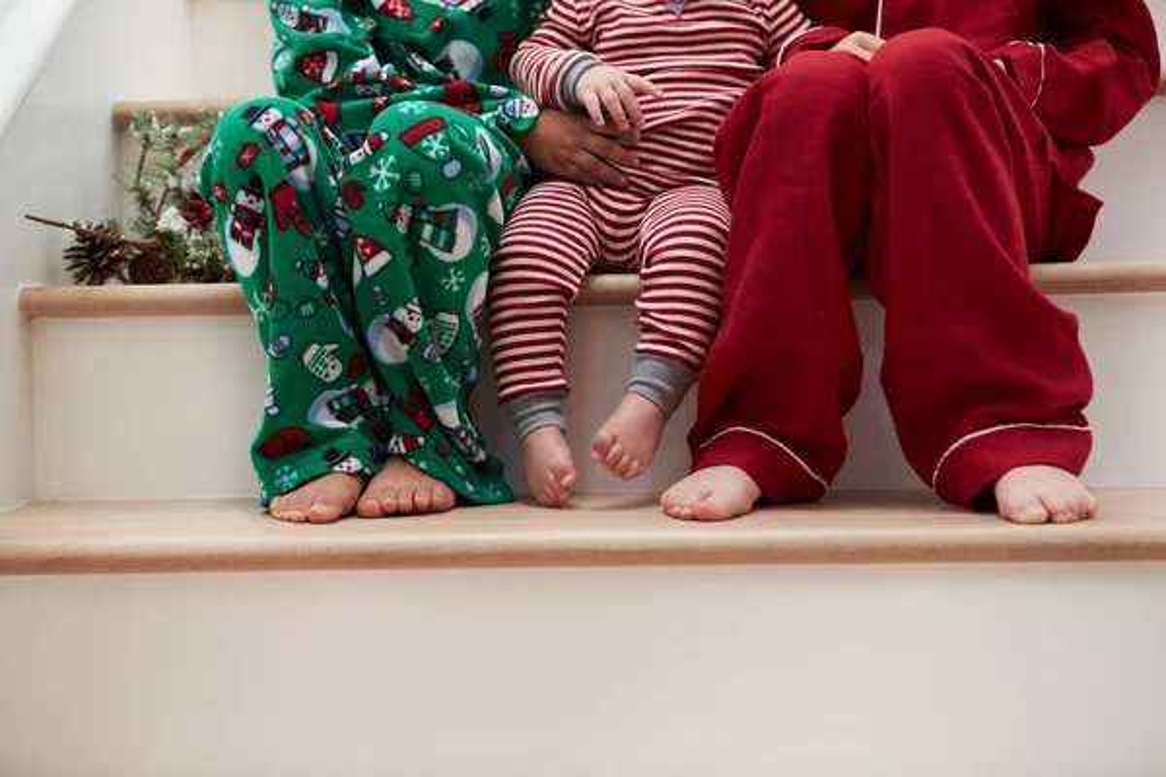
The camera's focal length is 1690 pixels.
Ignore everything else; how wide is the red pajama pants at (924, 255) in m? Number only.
0.36

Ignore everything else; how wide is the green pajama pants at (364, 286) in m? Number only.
0.28

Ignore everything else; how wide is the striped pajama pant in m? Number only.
0.22

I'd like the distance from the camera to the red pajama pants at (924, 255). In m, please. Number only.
1.35

